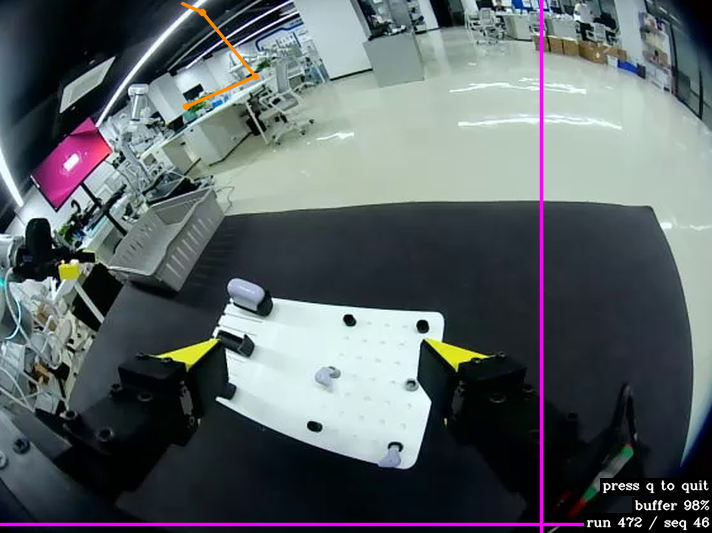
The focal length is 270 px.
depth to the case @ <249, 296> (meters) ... 0.3
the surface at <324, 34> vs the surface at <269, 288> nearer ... surface at <269, 288>
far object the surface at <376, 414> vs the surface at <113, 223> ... surface at <113, 223>
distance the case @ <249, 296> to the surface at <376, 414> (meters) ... 0.2
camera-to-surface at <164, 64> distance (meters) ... 3.6
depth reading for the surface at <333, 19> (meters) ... 3.3
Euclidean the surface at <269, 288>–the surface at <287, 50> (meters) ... 5.4
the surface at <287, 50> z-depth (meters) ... 3.7
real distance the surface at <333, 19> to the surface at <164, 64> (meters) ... 4.0
